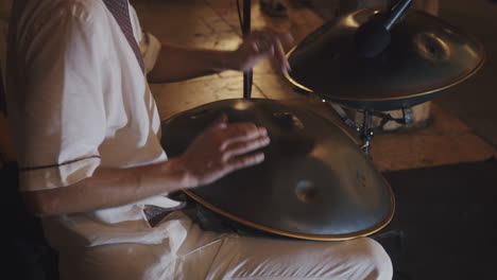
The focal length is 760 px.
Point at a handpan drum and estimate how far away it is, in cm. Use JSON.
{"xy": [291, 173], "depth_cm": 152.7}
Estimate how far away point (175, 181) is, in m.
1.369
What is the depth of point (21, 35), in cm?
128.7
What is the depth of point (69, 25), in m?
1.274
